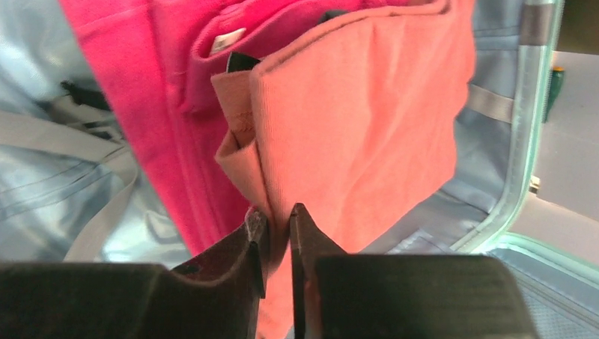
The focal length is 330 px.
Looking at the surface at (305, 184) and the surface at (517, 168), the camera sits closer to the surface at (305, 184).
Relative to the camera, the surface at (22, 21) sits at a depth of 18.3 centimetres.
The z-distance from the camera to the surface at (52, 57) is 19.1 centimetres.
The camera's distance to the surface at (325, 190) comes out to 16.8 centimetres.
